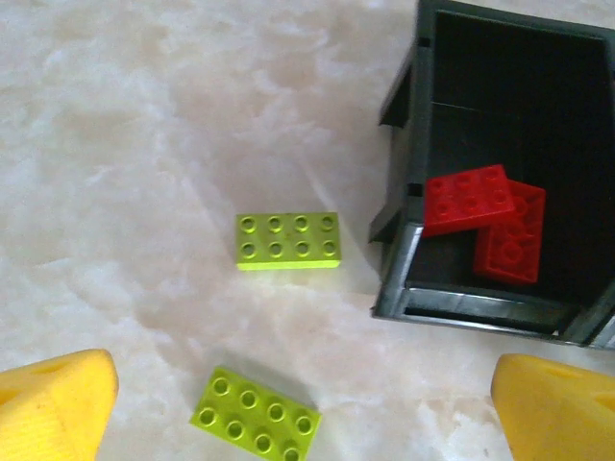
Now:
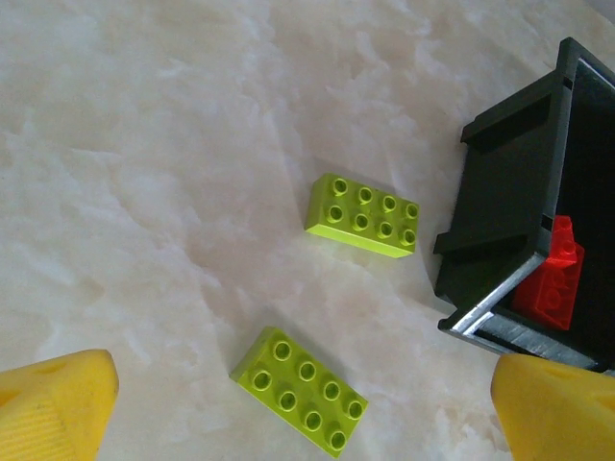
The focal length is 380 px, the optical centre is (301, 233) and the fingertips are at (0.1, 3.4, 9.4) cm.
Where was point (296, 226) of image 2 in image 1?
[229, 268]
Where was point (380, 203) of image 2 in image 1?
[292, 225]
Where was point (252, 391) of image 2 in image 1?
[202, 427]
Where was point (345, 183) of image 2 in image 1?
[253, 219]
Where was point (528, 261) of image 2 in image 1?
[407, 233]
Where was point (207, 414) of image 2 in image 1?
[183, 454]
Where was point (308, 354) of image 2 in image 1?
[253, 383]
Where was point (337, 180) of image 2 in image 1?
[244, 219]
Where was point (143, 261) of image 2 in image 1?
[105, 337]
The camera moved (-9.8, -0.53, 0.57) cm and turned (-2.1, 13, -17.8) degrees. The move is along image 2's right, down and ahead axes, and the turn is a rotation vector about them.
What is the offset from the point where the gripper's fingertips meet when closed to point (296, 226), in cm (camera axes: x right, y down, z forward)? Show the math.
In image 1: (229, 268)
Lens distortion: small
With the camera's turn undone = (229, 268) rotated by (2.1, -13, 17.8) degrees = (130, 217)
Disparity in x = 130 - 296 = -166 px
Pixels from centre = 130 - 301 = -171 px
Depth = (focal length * move right - pixels from centre * move ahead) / disparity = (380 * (-9.8) - (-171) * 0.57) / (-166) = (-3724 - (-97.47)) / (-166) = -3626.53 / (-166) = 21.8 cm
Right of the camera = (x - centre x) * depth / focal length = (296 - 301) * 21.8 / 380 = -0.3 cm
Down from the camera = (y - centre y) * depth / focal length = (226 - 233) * 21.8 / 380 = -0.4 cm
Offset = (right, down, depth) - fingertips = (-0.3, -0.4, 21.8) - (0.1, 3.4, 9.4) = (-0.4, -3.8, 12.4) cm
If I closed now, would that point be between the fingertips? no
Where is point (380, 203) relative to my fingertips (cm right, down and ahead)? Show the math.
In image 1: (292, 225)
Lens distortion: small
With the camera's turn undone = (292, 225) rotated by (2.1, -13, 17.8) degrees = (210, 195)
Disparity in x = 210 - 380 = -170 px
Pixels from centre = 210 - 301 = -91 px
Depth = (focal length * move right - pixels from centre * move ahead) / disparity = (380 * (-9.8) - (-91) * 0.57) / (-170) = (-3724 - (-51.87)) / (-170) = -3672.13 / (-170) = 21.6 cm
Right of the camera = (x - centre x) * depth / focal length = (380 - 301) * 21.6 / 380 = 4.5 cm
Down from the camera = (y - centre y) * depth / focal length = (203 - 233) * 21.6 / 380 = -1.7 cm
Offset = (right, down, depth) - fingertips = (4.5, -1.7, 21.6) - (0.1, 3.4, 9.4) = (4.4, -5.1, 12.2) cm
If I closed now, would that point be between the fingertips? no
